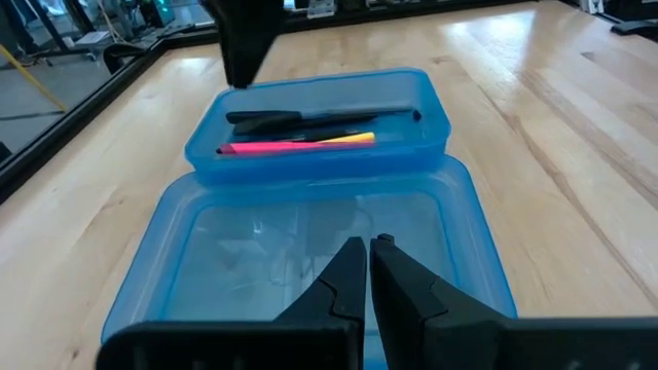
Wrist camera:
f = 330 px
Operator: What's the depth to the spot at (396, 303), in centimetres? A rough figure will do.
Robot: 8 cm
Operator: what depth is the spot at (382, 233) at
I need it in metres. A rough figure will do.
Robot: 0.24 m
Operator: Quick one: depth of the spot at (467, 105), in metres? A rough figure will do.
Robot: 0.35 m
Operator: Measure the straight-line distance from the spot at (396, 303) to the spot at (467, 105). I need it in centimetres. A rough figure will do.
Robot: 33 cm
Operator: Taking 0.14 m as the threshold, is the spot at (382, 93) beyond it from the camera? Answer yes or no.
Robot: yes
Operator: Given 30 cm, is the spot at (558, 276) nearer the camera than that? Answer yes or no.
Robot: yes
